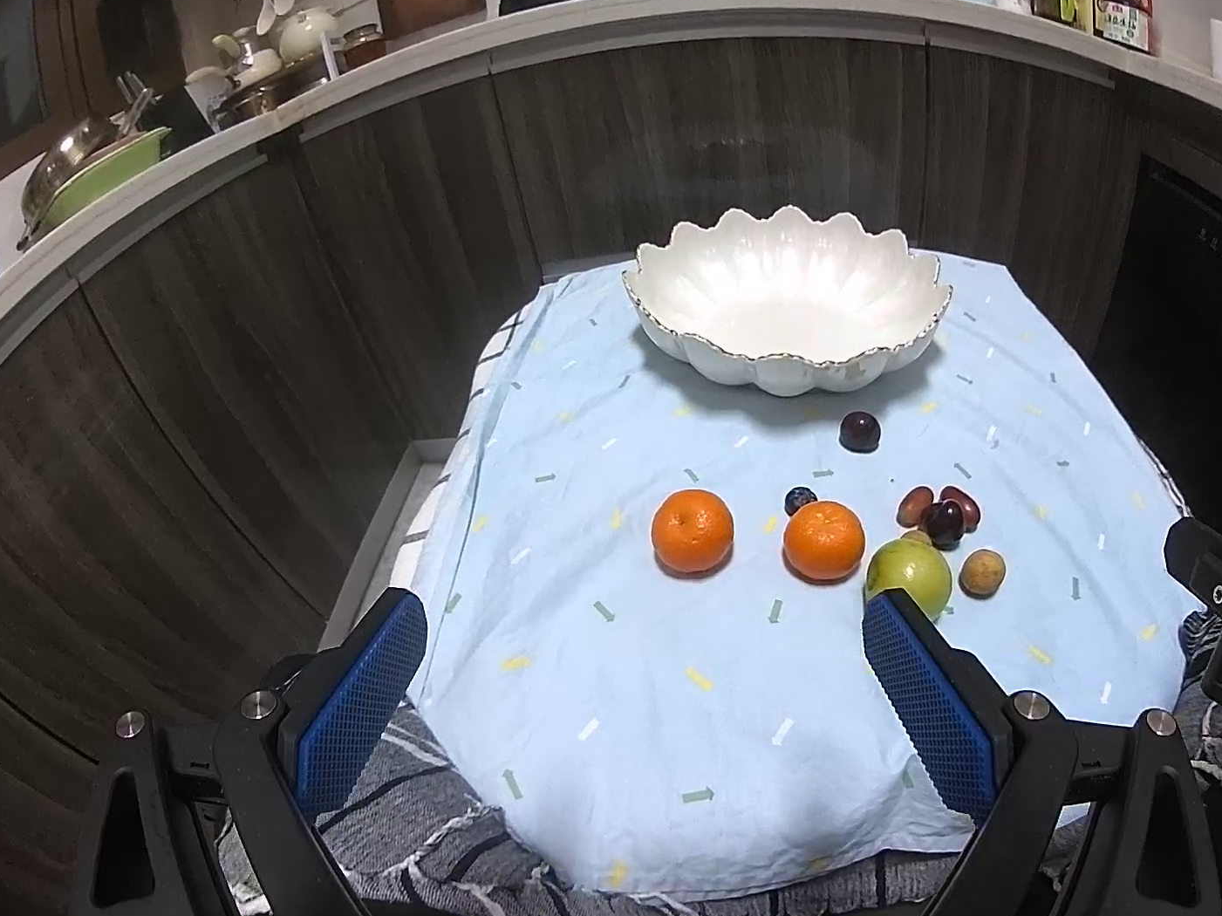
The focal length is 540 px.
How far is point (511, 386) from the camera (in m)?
0.456
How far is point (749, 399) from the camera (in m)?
0.411
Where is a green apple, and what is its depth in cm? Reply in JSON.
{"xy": [910, 565], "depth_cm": 23.7}
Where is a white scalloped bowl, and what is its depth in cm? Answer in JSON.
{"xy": [788, 305], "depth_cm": 50.1}
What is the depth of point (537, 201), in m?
0.711
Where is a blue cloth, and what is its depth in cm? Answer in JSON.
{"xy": [595, 692], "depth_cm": 25.4}
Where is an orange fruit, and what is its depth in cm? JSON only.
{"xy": [692, 526], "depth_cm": 28.9}
